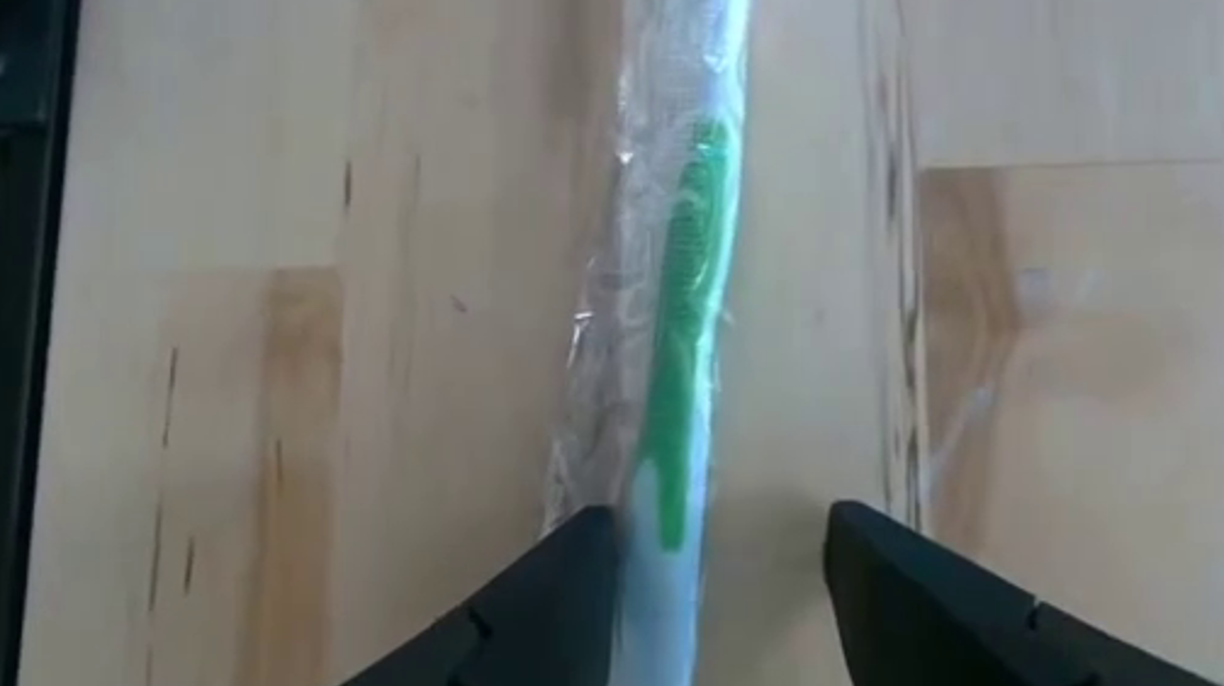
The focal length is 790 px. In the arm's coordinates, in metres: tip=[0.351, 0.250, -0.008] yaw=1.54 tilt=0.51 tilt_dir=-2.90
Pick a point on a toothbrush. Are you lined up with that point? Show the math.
Toothbrush: pixel (682, 324)
Where the gripper would land: (736, 530)
Gap right in the image ≈ -0.006 m
Gap up in the image ≈ 0.026 m
Image right, in the arm's axes = (cos(yaw), sin(yaw)) = (cos(1.54), sin(1.54)) = (0.031, 1.000)
Image up, in the arm's axes = (-sin(yaw), cos(yaw)) = (-1.000, 0.031)
Move = gap right · image right + gap up · image up = -0.006 · (0.031, 1.000) + 0.026 · (-1.000, 0.031) = (-0.026, -0.005) m
Target = tip + move = (0.351, 0.250) + (-0.026, -0.005) = (0.325, 0.245) m
Distance to move = √((-0.026)² + (-0.005)²) = 0.026 m
Lined up (within 0.02 m)? 0.026 ≥ 0.02, so no
